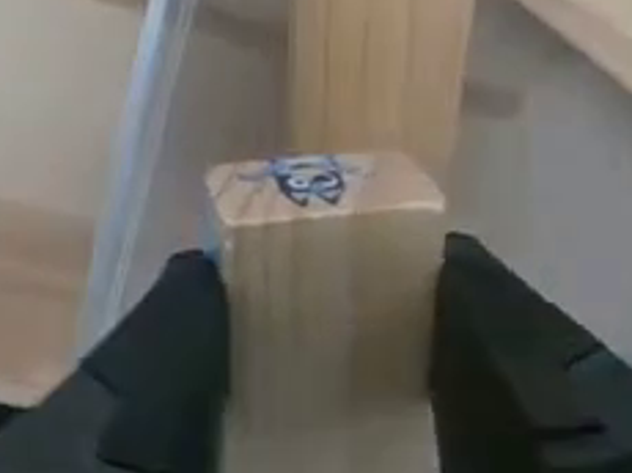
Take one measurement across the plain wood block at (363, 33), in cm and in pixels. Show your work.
Physical size ≈ 2.3 cm
Endpoints: (293, 25), (464, 46)
Size in pixels = sqrt((464 - 293)^2 + (46 - 25)^2) = 172 px
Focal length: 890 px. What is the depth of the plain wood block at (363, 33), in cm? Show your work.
Depth = focal length * physical size / size in pixels = 890 * 2.3 / 172 = 11.9 cm
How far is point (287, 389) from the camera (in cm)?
9.6
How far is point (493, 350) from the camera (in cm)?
7.6
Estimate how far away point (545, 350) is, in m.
0.076
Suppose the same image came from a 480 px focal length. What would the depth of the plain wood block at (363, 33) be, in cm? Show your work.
Depth = focal length * physical size / size in pixels = 480 * 2.3 / 172 = 6.4 cm
